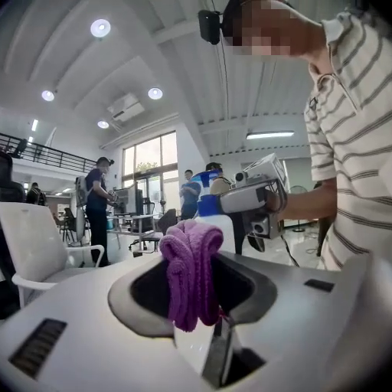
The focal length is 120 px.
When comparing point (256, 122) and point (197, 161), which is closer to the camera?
point (256, 122)

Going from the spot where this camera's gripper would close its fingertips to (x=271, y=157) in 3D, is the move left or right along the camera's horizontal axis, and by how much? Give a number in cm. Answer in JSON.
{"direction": "right", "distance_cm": 13.8}

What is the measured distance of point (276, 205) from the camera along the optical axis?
18.1 cm

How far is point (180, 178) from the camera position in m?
4.521

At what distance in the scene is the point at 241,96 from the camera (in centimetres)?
158.9

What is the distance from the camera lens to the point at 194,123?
1.995 meters

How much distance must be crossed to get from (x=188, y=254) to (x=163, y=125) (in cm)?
578.7

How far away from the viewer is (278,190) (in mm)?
175

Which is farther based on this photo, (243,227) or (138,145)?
(138,145)

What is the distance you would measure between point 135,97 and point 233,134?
4.063 metres

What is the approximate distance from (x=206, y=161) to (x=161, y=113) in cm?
301.6

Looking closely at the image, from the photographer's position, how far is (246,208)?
138 millimetres

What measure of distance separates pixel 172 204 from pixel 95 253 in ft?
11.945

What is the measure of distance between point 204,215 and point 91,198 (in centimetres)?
168.5

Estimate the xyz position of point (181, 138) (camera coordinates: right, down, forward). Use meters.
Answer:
(-0.571, -2.440, 4.534)

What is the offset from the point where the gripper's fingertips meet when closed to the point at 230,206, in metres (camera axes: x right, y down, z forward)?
(0.040, -0.040, 0.021)

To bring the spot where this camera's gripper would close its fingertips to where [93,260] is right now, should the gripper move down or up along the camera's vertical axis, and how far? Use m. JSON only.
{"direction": "down", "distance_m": 0.878}

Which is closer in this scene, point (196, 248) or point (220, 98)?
point (196, 248)

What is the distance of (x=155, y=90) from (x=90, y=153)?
14.073 feet

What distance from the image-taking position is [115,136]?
16.261 ft

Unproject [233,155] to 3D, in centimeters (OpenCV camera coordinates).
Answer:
(134.4, -140.9, 388.1)

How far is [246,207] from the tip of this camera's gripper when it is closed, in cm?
7.8

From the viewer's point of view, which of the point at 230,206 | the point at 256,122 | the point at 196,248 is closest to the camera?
the point at 196,248

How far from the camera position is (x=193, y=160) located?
4.387 meters

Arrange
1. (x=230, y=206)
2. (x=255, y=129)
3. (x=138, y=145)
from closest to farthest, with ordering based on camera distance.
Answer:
(x=230, y=206)
(x=255, y=129)
(x=138, y=145)

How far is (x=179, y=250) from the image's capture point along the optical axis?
0.079 m

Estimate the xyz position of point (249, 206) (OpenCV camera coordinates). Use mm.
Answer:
(68, 13, 140)
